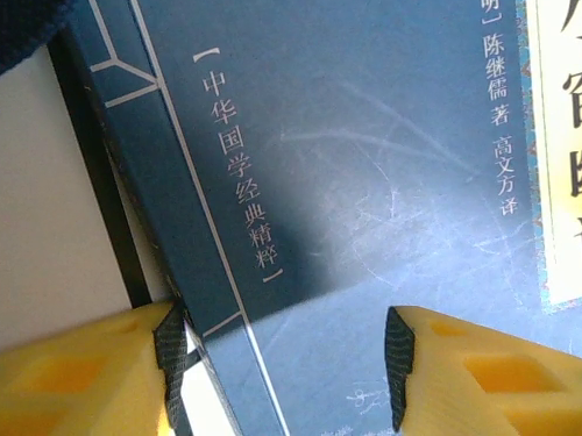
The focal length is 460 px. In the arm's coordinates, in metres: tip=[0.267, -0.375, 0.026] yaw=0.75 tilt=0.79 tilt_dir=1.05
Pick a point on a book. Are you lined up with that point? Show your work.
Book: pixel (377, 105)
Where the gripper would land if lowered straight down: (272, 319)
Error right in the image ≈ 0.020 m
Error up in the image ≈ 0.045 m
Image right, in the arm's axes = (cos(yaw), sin(yaw)) = (cos(0.75), sin(0.75)) = (0.732, 0.682)
Image up, in the arm's axes = (-sin(yaw), cos(yaw)) = (-0.682, 0.732)
Move = error right × image right + error up × image up = 0.020 × (0.732, 0.682) + 0.045 × (-0.682, 0.732) = (-0.016, 0.047) m
Goal = tip + move = (0.267, -0.375) + (-0.016, 0.047) = (0.251, -0.328) m
Length of the move = √((-0.016)² + 0.047²) = 0.050 m
Lined up (within 0.02 m)? 0.050 ≥ 0.02, so no
